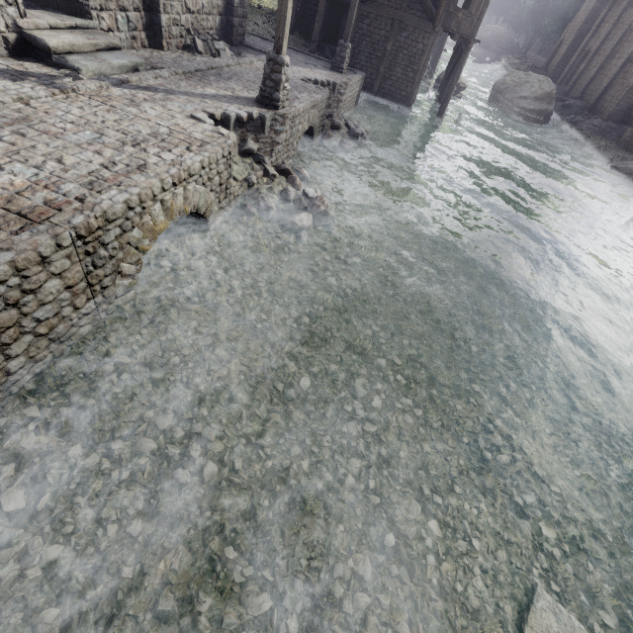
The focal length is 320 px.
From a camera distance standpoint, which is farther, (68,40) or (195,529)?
(68,40)

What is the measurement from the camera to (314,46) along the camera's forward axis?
832 inches

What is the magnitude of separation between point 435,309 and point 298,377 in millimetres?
4565

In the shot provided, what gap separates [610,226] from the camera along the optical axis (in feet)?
56.0

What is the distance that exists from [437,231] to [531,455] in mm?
7740

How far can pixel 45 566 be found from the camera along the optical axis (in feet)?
10.6

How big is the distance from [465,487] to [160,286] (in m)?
6.40

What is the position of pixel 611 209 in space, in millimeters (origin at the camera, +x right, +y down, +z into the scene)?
(17723, -6442, 19000)

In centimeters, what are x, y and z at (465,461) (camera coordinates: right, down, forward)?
(259, 253, 552)

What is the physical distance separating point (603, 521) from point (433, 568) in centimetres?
358

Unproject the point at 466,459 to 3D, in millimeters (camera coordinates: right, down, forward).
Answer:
(2626, 2505, 5547)

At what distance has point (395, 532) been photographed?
445 centimetres

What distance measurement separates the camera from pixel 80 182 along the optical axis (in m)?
4.82

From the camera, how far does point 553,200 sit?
17844 mm

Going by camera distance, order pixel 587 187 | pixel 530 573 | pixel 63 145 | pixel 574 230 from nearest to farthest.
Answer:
pixel 530 573 → pixel 63 145 → pixel 574 230 → pixel 587 187

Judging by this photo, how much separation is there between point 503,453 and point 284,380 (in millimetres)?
4252

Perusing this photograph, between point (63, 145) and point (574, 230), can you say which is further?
point (574, 230)

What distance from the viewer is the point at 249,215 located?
827 cm

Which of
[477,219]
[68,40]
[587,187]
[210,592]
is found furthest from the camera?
[587,187]

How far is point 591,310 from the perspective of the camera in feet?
33.9

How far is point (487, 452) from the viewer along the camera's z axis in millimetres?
5695

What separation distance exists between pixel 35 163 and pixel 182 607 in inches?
250

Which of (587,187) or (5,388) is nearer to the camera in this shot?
(5,388)
